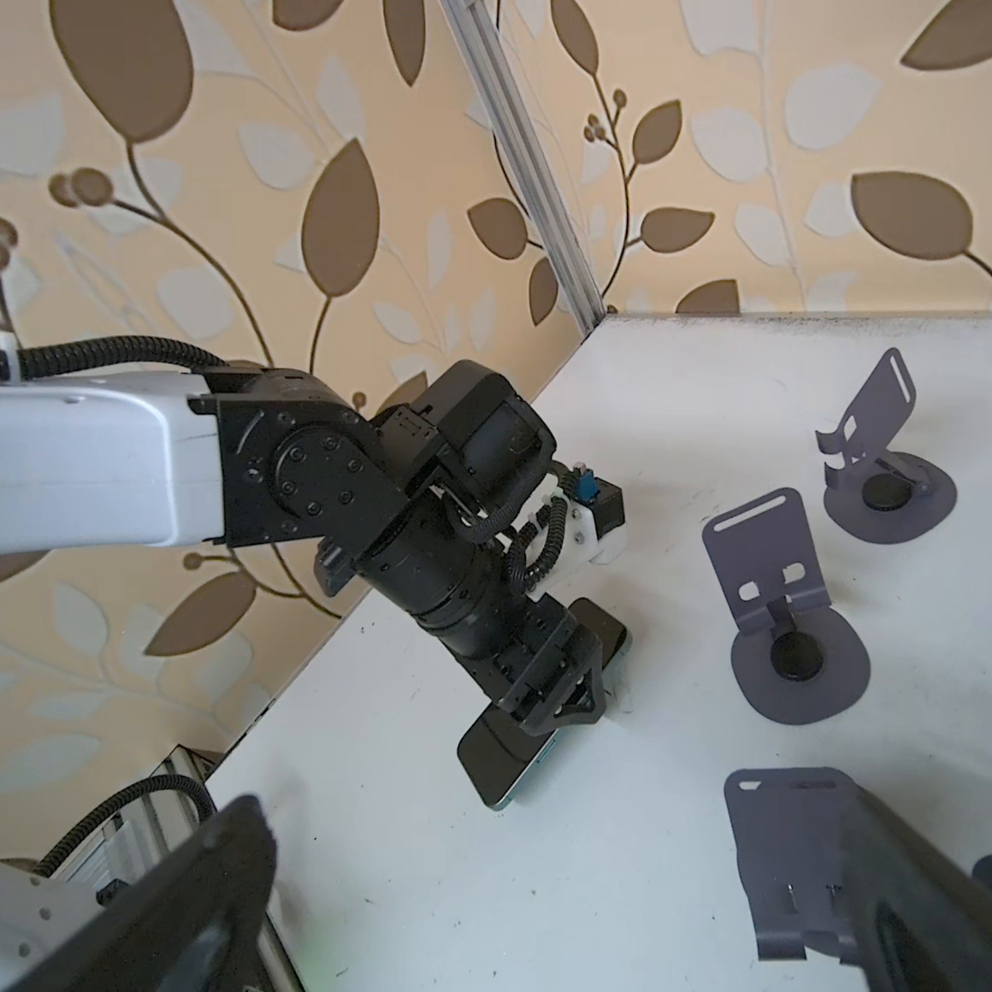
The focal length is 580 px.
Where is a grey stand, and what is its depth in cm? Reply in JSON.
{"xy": [891, 493], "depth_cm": 43.5}
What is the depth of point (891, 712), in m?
0.345
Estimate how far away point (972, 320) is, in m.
0.520
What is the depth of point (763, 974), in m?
0.293
